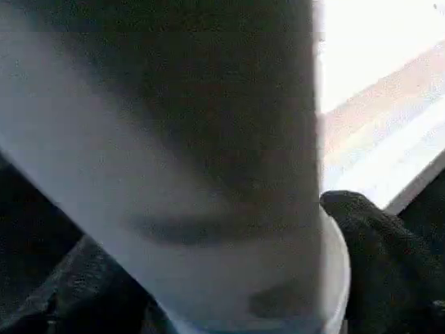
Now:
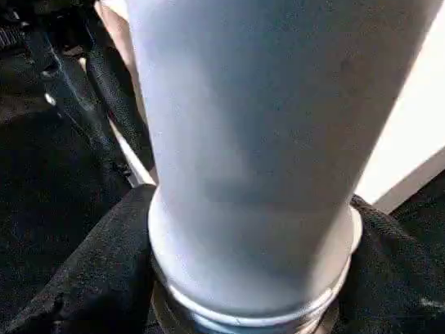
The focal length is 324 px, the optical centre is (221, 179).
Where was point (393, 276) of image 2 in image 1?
on the gripper
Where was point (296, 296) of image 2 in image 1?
moved
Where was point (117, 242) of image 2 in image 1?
on the gripper
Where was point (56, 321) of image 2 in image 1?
on the gripper
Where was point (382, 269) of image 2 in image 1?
on the gripper
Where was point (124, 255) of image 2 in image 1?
on the gripper
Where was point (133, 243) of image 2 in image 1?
on the gripper
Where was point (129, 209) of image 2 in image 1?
on the gripper
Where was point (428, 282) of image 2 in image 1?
on the gripper
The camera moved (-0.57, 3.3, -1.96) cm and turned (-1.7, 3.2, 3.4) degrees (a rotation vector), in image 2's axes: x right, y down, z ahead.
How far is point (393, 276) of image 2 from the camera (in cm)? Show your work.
Same point in image 1: it moves with the camera, so can't triangulate
Depth by eye ≈ 6.6 cm
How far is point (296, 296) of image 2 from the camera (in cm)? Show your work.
Same point in image 1: it moved, so can't triangulate
Depth by eye ≈ 6.6 cm
